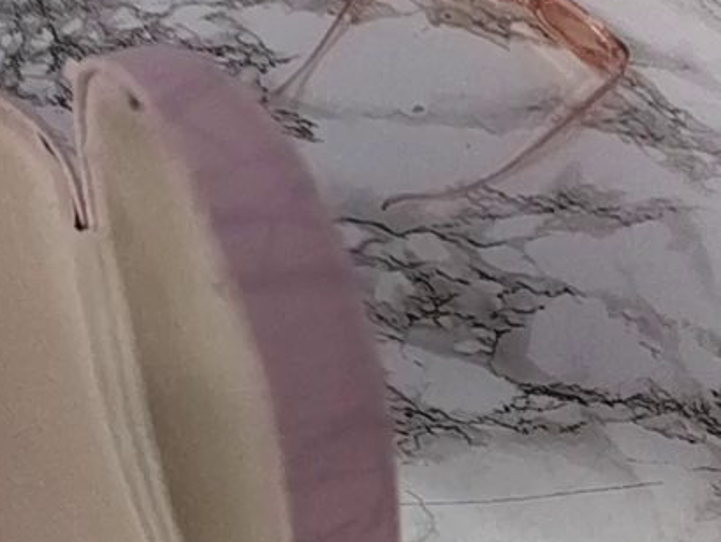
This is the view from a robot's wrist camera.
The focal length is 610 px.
Measured from the camera, point (122, 365) is 0.110 meters away.
Measured from the camera, point (262, 57) is 0.334 meters away.
Looking through the camera, point (378, 280) is about 0.289 meters away.
Measured from the camera, point (611, 490) is 0.250 meters away.
The estimated depth of point (449, 400) from the camera is 0.269 meters.
Of point (153, 32) and point (633, 229), the more remote from the camera is point (153, 32).
The straight-line distance between point (262, 57) and point (633, 229) is 0.224 meters.
Measured in 3D, the distance from point (449, 400) to point (153, 32) is 0.280 meters.
